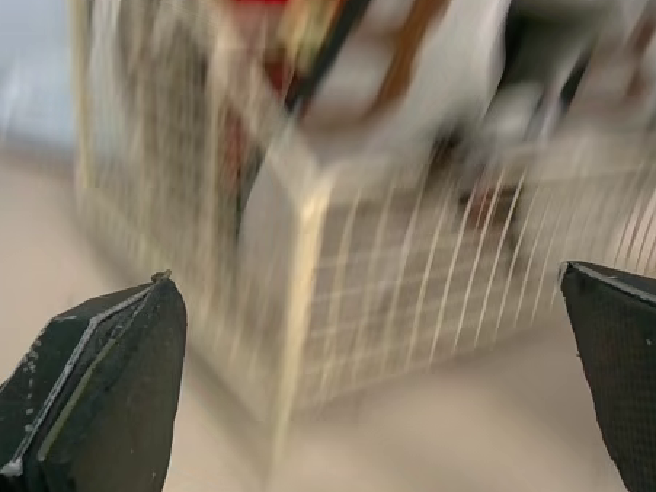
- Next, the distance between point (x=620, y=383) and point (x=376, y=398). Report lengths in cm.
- Roughly 16.0 cm.
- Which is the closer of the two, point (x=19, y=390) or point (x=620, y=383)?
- point (x=19, y=390)
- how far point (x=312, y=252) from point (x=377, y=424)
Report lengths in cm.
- That's roughly 9.7 cm.
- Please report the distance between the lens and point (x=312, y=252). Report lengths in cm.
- It's 15.8 cm away.
